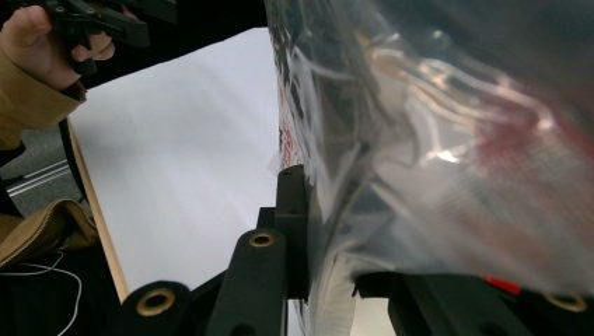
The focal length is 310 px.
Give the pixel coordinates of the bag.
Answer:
(436, 140)

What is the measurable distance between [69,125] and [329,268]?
57.7 centimetres

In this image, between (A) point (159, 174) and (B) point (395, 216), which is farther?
(A) point (159, 174)

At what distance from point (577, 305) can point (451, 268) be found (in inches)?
0.83

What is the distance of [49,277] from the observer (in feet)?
1.215

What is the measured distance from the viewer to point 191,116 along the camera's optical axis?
497 millimetres

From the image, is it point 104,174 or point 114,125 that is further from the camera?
point 114,125

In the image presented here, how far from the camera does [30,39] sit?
299mm

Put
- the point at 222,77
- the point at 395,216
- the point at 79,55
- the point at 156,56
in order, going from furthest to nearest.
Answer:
the point at 156,56 → the point at 222,77 → the point at 79,55 → the point at 395,216

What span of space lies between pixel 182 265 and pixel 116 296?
0.102m

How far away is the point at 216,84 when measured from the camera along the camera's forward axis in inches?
21.49

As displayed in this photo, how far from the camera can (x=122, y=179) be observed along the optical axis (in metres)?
0.423

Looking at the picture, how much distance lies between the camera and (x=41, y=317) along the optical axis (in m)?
0.320

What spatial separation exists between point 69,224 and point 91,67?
0.227m

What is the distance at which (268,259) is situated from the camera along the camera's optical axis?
6.6 centimetres

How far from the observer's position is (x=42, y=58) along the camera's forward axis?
32.6cm

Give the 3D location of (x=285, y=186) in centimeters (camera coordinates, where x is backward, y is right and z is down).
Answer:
(-9.7, -0.4, 0.6)

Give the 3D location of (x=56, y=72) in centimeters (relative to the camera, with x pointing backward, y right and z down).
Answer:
(-34.3, -27.2, -10.9)
